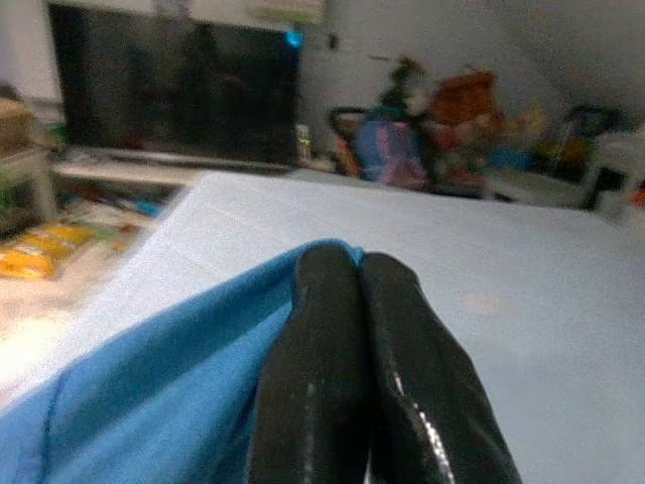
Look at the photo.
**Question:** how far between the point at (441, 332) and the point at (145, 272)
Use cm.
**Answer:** 44.8 cm

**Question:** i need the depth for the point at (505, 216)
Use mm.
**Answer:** 855 mm

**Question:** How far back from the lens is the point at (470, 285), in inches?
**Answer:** 20.0 in

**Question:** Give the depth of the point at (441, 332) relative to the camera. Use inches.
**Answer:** 2.7 in

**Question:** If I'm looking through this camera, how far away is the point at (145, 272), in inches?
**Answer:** 18.0 in

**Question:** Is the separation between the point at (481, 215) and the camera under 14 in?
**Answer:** No

